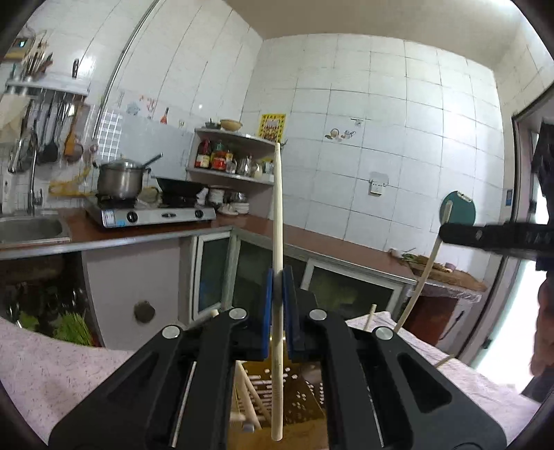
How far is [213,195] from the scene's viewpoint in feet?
5.64

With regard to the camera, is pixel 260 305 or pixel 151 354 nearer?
pixel 151 354

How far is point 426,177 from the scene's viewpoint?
1.29 metres

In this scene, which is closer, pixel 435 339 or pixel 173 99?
pixel 435 339

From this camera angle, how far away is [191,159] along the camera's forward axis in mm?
1576

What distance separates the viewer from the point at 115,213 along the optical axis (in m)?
0.68

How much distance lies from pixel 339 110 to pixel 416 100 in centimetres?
68.0

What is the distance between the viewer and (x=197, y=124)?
1.53 meters

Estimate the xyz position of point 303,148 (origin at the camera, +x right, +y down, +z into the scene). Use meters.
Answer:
(0.222, -0.601, 1.701)

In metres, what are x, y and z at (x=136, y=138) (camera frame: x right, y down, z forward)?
(-0.899, -0.530, 1.086)

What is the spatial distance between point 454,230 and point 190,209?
112.7 centimetres

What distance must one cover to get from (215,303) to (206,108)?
153.1cm

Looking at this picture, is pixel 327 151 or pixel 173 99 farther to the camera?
pixel 327 151

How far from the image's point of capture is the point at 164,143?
4.301 ft

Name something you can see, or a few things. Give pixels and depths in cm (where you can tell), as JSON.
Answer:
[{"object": "pale chopstick", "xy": [277, 242], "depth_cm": 13.5}, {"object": "wooden holder", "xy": [297, 408]}]

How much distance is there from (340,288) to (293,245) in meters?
0.35

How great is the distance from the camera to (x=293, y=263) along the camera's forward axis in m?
1.17

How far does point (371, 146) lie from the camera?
4.792 ft
